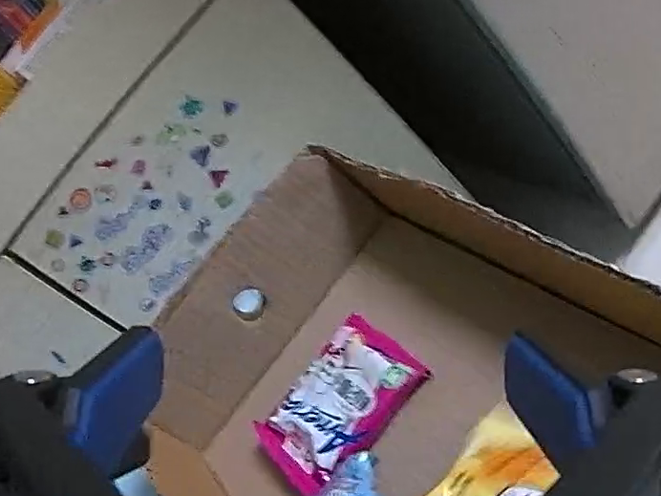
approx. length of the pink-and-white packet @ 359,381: 9 cm
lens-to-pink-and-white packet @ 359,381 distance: 33 cm
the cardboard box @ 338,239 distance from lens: 41 cm
